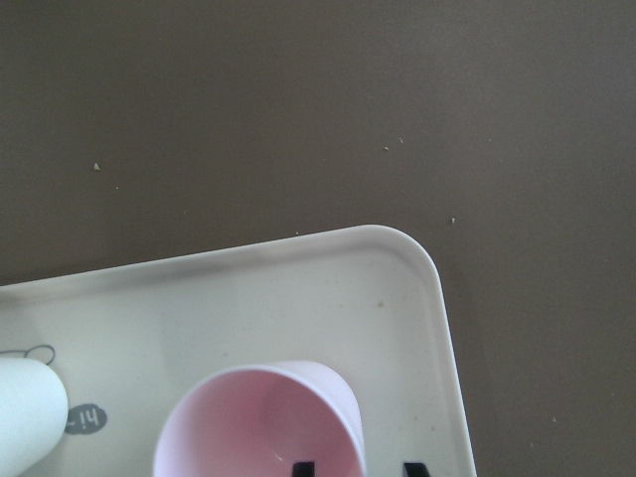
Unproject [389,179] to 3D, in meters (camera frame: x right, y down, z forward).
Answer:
(0.038, -0.032, 0.253)

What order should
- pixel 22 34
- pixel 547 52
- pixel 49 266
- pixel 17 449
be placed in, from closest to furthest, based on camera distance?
1. pixel 17 449
2. pixel 547 52
3. pixel 49 266
4. pixel 22 34

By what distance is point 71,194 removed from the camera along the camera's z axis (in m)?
0.276

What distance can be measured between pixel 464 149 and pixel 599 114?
0.072m

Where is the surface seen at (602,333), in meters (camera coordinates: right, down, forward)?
(0.141, 0.048, 0.229)

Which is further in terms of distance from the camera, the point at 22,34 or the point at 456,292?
the point at 22,34

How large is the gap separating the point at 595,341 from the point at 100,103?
307 mm

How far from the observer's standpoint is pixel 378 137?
0.842ft

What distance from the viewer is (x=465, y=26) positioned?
0.259 metres

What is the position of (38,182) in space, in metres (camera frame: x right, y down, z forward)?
(-0.171, -0.033, 0.279)

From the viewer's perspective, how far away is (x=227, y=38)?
276mm

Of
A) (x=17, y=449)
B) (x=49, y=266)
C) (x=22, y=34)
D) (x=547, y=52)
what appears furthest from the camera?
(x=22, y=34)

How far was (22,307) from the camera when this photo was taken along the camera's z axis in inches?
10.56

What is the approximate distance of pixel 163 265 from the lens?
259 mm

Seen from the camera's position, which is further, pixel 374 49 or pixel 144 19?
pixel 144 19

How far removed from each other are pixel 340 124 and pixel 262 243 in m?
0.080

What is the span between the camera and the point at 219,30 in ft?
0.911

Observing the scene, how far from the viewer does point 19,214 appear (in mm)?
278

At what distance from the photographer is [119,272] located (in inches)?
10.31

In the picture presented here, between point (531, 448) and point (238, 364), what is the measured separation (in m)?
0.154

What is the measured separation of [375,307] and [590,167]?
13.5 centimetres

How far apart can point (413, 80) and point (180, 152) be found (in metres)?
0.141

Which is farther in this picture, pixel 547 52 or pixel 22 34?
pixel 22 34
